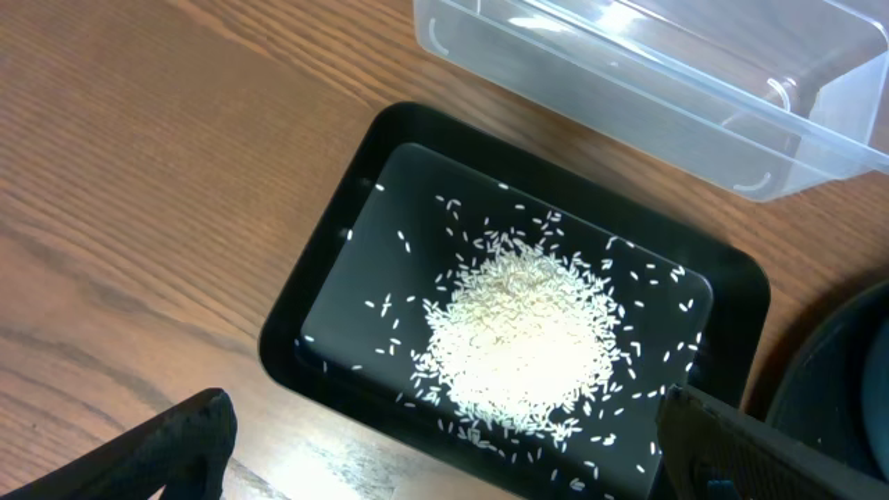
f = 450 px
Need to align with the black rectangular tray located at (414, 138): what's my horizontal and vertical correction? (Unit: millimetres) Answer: left by 23, up by 5
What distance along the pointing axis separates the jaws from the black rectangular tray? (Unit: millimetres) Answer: 243
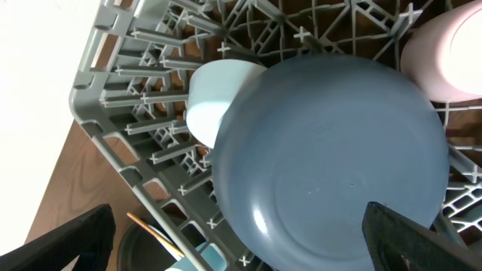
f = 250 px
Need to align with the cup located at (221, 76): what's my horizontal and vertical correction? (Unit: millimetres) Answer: left by 16, up by 28
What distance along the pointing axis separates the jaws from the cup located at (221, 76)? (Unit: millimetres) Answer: 148
